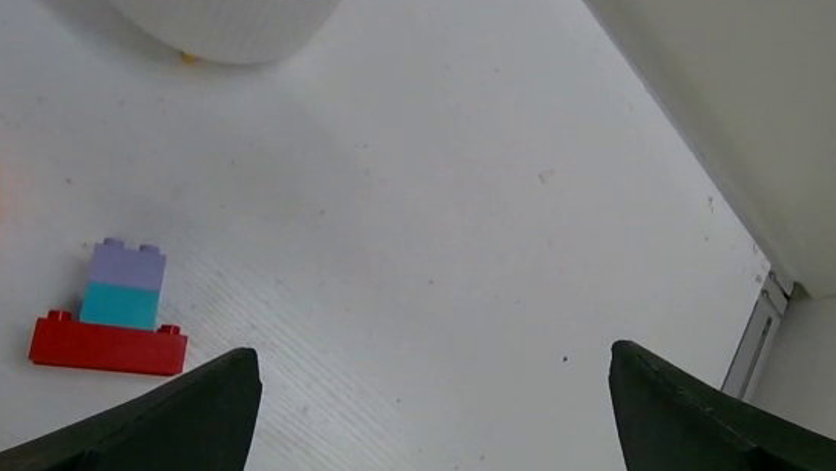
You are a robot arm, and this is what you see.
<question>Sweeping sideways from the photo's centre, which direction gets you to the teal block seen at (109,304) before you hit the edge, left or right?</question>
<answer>Left.</answer>
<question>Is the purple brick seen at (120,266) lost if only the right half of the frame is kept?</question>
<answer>Yes.</answer>
